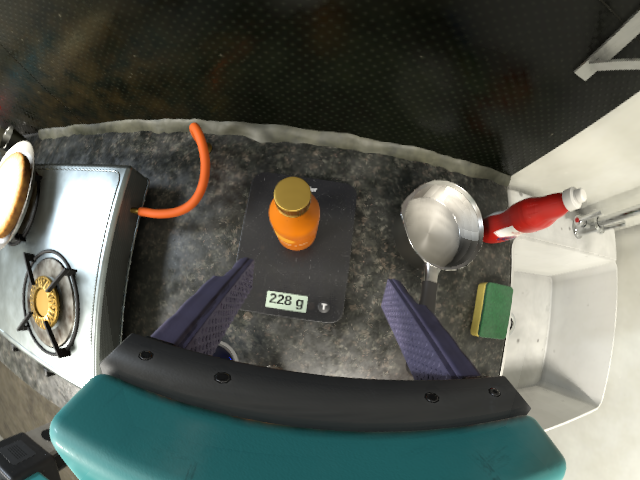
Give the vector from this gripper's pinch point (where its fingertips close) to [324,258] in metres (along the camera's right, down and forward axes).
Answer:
(0.007, -0.006, 0.202)

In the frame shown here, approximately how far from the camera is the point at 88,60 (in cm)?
25.0

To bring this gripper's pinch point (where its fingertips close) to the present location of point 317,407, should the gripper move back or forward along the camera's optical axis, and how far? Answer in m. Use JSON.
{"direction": "back", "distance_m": 0.146}

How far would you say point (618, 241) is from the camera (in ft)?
1.79

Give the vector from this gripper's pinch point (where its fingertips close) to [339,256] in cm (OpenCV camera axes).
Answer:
(2.9, -0.9, 20.4)

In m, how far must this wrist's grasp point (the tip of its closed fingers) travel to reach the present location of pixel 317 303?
0.20

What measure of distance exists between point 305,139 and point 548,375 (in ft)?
3.82

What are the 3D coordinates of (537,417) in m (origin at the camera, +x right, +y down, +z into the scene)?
(0.616, 0.502, 0.488)

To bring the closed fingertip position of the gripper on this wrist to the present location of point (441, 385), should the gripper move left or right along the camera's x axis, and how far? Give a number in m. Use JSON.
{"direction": "right", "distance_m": 0.038}

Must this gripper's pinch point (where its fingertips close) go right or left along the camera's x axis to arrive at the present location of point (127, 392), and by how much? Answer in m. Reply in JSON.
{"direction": "left", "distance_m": 0.045}

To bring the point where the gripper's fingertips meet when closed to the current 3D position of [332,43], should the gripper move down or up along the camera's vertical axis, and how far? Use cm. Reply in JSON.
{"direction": "up", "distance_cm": 25.7}

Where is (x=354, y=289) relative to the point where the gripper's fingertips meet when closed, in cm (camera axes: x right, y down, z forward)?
(5.4, 4.3, 21.4)

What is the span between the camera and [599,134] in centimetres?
25.6

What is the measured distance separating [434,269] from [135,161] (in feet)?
1.85

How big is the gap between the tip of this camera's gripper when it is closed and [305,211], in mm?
87

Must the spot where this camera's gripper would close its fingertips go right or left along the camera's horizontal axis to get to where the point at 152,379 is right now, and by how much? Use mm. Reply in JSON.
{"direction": "left", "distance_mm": 42}

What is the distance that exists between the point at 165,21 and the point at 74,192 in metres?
0.32

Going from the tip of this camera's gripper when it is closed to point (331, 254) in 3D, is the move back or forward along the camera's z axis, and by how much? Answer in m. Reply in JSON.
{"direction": "forward", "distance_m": 0.204}

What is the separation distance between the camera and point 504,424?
5.1cm

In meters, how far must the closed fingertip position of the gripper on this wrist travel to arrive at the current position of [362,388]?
0.14
